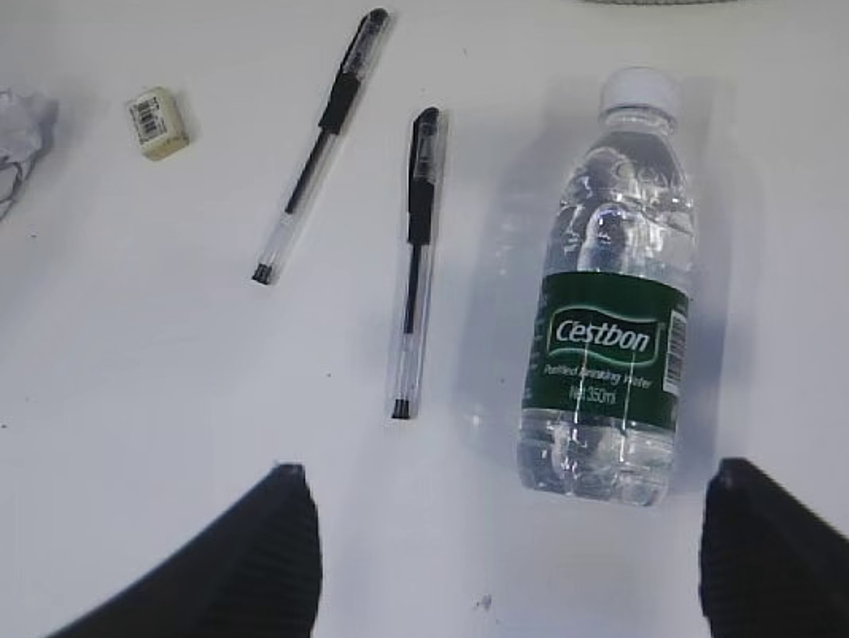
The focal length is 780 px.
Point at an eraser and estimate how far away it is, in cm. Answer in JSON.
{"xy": [159, 126], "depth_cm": 39.8}
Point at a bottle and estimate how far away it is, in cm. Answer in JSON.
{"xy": [614, 314], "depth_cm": 28.6}
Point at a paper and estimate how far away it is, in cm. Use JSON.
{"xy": [21, 136], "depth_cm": 42.9}
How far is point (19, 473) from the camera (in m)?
0.384
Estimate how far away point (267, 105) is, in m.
0.403
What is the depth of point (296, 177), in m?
0.391
